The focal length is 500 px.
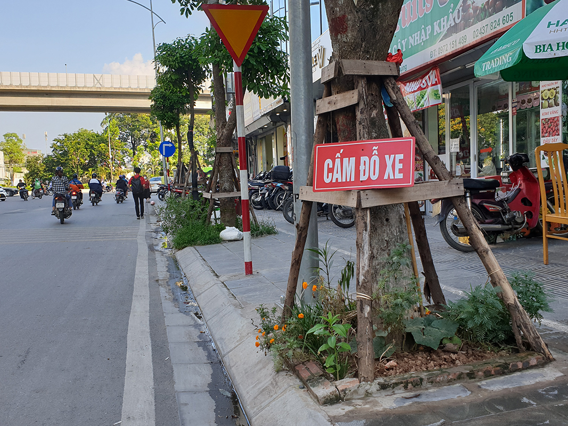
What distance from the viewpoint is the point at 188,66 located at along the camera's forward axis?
18.2 metres

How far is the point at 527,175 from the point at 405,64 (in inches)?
186

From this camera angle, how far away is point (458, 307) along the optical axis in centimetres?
346

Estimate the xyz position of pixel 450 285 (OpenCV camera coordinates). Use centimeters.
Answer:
(183, 80, 552)

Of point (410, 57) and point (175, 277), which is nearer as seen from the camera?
point (175, 277)

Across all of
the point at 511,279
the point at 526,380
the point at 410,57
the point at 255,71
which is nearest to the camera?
the point at 526,380

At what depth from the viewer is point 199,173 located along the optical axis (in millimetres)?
20519

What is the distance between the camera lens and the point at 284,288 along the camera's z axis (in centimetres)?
585

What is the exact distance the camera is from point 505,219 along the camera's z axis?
7.52 meters

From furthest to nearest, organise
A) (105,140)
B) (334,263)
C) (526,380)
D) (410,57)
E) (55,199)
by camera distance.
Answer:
(105,140) → (55,199) → (410,57) → (334,263) → (526,380)

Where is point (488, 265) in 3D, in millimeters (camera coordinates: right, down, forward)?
(1389, 359, 3390)

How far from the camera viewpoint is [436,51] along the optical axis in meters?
10.0

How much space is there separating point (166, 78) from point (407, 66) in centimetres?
1029

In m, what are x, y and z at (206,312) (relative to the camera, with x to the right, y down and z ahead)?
(-0.87, 1.12, 5.56)

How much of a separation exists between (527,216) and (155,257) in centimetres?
665

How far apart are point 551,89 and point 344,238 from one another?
433 centimetres

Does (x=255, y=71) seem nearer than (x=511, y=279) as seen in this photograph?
No

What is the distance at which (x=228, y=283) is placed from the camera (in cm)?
626

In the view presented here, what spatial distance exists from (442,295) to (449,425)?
1.51 meters

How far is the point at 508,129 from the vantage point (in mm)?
9880

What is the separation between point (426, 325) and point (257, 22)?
406cm

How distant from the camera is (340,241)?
9.27 m

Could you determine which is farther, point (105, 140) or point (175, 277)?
point (105, 140)
